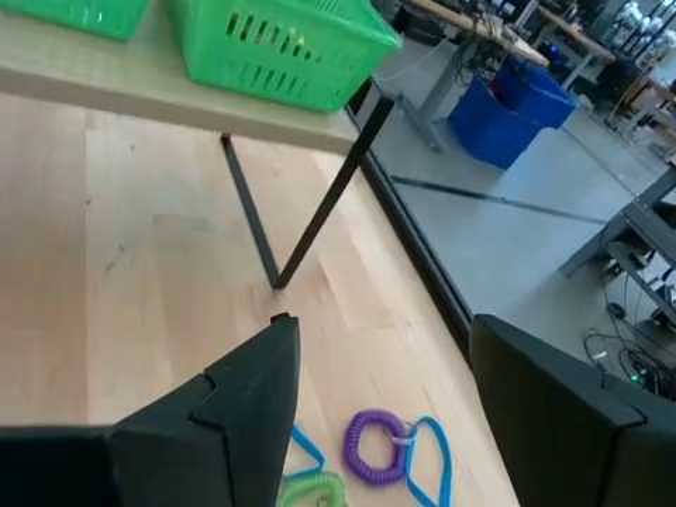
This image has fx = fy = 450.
Q1. Before grasping the green coil at (324, 483), should you move the gripper right? Yes or no?
A1. No

Q2. The purple coil at (376, 478) - up or down from the tool axis in the wrist image? Tell me briefly.
A2. Down.

Q3. How far must I push the gripper forward so the fingertips line up with the green coil at (324, 483)? Tell me briefly.
A3. About 10.4cm.

